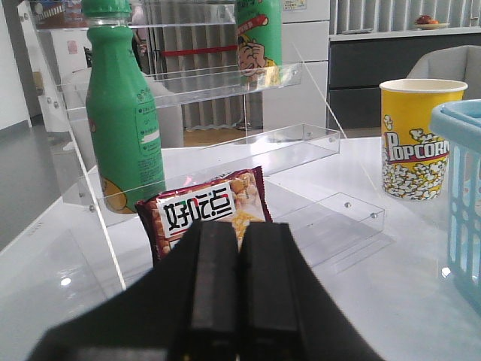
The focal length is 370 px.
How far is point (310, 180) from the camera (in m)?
0.697
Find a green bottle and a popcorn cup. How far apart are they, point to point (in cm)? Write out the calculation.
Green bottle: at (124, 121), depth ~ 34.7 cm
Popcorn cup: at (416, 134), depth ~ 54.3 cm
Offset in the image plane ~ 36.7 cm
Depth offset = 54.3 - 34.7 = 19.6 cm
Straight-line distance = sqrt(offset in the image plane**2 + depth offset**2) = sqrt(36.7**2 + 19.6**2) = 41.6 cm
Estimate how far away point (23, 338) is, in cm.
36.0
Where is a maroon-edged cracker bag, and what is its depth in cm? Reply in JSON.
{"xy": [207, 207], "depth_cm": 36.7}
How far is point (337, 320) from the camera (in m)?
0.074
